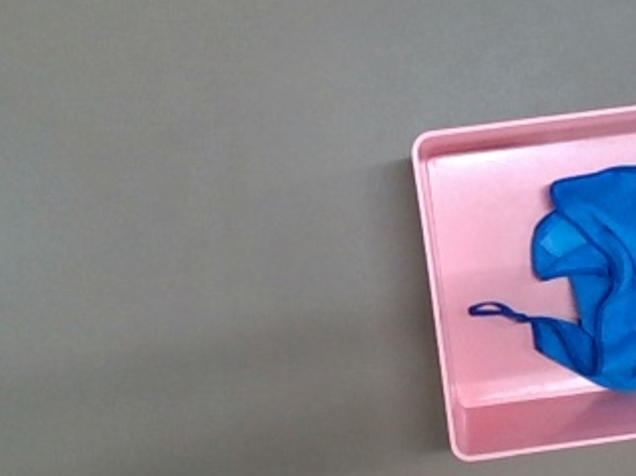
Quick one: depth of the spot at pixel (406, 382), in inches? About 25.9 inches from the camera.
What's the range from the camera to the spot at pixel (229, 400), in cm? I'd say 67.8 centimetres.
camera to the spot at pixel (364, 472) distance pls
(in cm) Looks like 66.8 centimetres.
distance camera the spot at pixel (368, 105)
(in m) Maybe 0.645 metres.
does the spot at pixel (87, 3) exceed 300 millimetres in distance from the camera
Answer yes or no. yes
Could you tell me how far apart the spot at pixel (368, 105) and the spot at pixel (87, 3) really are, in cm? They're about 24.1 centimetres apart.
